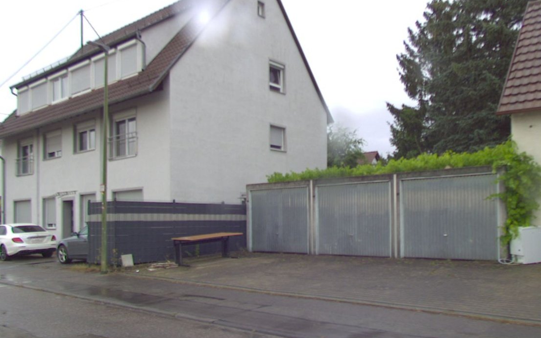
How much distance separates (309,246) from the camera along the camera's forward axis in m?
15.5

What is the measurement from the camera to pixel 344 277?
1081cm

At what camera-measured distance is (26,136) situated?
2654cm

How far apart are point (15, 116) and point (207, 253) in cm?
1801

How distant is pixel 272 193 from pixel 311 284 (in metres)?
6.87

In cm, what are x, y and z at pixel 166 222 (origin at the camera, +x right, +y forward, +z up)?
(-316, 1509, -161)

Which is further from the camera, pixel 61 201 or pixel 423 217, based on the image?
pixel 61 201

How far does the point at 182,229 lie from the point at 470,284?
9305 mm

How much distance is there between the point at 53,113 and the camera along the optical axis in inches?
934

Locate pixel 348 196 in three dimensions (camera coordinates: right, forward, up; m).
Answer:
(2.38, 14.75, -0.82)

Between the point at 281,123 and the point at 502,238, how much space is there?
1285 centimetres

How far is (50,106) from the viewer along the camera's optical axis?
2509cm

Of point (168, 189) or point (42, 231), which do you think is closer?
point (168, 189)

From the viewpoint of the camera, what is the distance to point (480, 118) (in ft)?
69.4

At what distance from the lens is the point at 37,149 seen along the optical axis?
25.6 m

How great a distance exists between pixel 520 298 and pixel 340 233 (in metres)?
7.40

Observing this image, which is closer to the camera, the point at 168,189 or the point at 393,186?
the point at 393,186

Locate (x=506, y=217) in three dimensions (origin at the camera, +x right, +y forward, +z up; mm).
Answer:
(5755, 11561, -1141)

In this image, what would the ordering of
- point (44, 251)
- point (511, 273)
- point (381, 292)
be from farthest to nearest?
point (44, 251), point (511, 273), point (381, 292)

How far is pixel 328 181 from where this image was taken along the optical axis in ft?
49.8

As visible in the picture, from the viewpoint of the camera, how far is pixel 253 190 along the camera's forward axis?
17406 millimetres

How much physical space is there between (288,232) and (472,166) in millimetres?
6414

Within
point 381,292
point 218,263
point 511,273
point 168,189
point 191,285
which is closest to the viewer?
point 381,292
